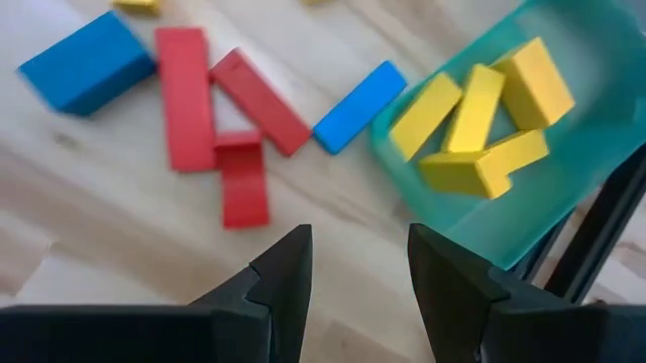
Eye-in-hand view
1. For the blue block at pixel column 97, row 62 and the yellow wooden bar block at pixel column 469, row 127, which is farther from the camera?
the yellow wooden bar block
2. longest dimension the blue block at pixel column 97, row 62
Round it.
roughly 2 inches
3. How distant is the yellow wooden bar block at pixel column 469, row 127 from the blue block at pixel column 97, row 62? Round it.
roughly 10 inches
